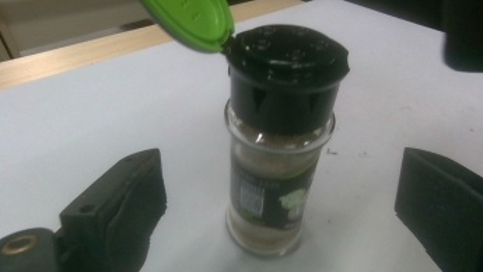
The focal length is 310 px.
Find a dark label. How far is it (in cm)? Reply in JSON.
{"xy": [268, 199], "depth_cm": 12.5}
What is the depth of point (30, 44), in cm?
118.1
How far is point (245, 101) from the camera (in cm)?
10.0
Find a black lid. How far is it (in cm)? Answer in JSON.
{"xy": [289, 62], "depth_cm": 9.1}
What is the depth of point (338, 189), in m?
0.193
